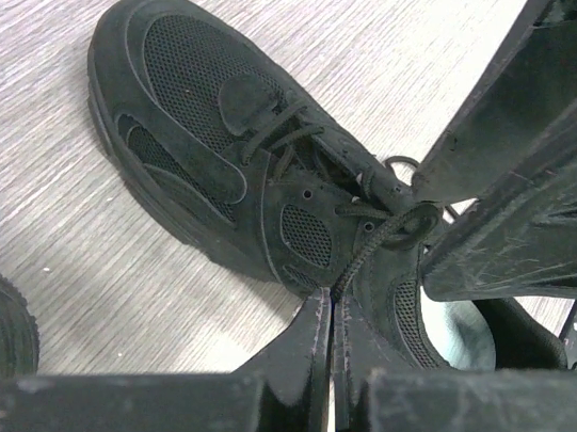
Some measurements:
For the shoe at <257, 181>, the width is 9.6cm.
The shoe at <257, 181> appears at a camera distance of 19.9cm.
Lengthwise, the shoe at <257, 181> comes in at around 19.3cm.
